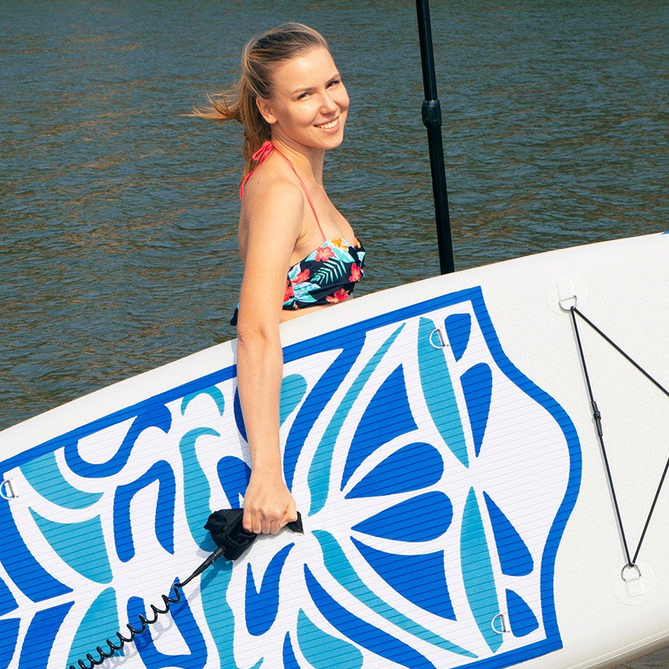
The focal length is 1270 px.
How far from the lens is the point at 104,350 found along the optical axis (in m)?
8.82

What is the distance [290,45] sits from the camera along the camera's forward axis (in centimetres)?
303

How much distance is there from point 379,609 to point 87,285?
7.43 m

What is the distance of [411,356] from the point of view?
3.52 m

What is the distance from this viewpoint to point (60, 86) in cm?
2022

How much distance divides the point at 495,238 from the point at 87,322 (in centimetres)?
386

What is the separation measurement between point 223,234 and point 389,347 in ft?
27.4

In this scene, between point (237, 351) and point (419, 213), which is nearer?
point (237, 351)

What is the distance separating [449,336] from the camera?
3539mm

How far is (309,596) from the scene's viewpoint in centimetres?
334

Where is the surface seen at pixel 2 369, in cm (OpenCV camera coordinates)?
(-223, 24, 848)

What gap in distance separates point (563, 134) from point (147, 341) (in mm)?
8417

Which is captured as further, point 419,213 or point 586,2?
point 586,2

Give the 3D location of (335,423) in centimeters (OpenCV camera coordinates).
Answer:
(0, 24, 344)

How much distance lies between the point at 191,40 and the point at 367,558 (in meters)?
23.1

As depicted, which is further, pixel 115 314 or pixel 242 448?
pixel 115 314

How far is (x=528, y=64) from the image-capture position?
2120 centimetres

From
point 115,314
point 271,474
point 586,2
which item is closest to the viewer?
point 271,474

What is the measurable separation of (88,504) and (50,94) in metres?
16.9

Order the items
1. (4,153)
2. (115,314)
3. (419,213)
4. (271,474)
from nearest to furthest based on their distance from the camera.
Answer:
(271,474)
(115,314)
(419,213)
(4,153)

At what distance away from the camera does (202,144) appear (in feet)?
52.1

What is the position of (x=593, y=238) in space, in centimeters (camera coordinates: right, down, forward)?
(229, -84, 1133)

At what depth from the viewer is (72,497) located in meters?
3.54
